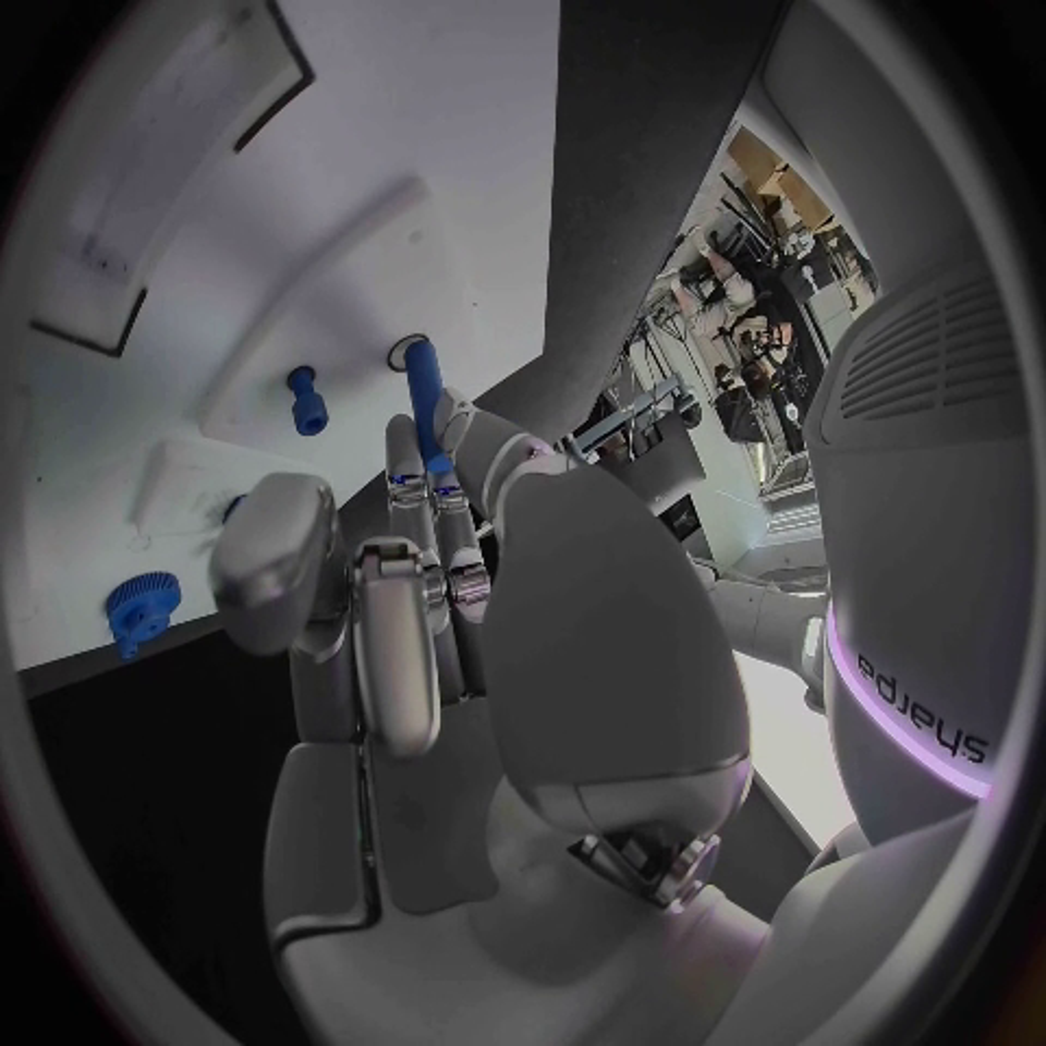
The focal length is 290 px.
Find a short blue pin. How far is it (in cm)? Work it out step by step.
Location: (306, 399)
Edges: (301, 366), (313, 435)
Size in the image = sqrt((313 - 301)**2 + (435 - 366)**2) = 70 px
Real size ~ 2.4 cm
Depth = focal length * real size / size in the image = 290 * 2.4 / 70 = 9.9 cm
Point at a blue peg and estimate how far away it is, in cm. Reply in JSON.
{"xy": [426, 404], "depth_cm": 13.0}
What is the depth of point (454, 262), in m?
0.10
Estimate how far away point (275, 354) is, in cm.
7.8
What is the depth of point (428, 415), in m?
0.13
